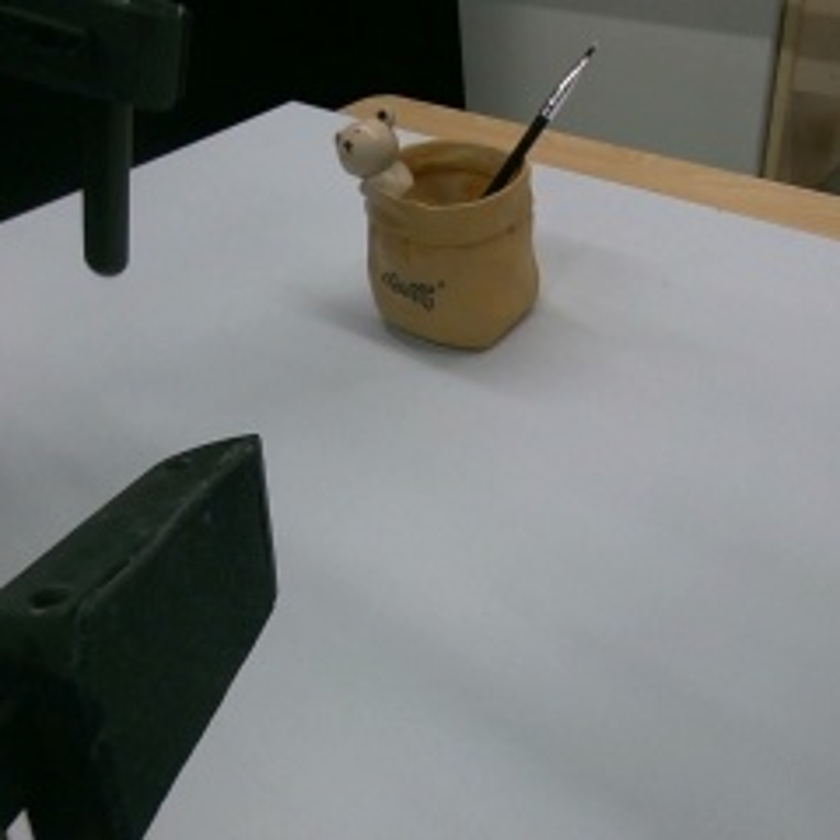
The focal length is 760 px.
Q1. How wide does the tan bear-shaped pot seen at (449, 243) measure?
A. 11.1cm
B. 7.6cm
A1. B

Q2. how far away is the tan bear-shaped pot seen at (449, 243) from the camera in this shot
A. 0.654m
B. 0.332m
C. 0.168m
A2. B

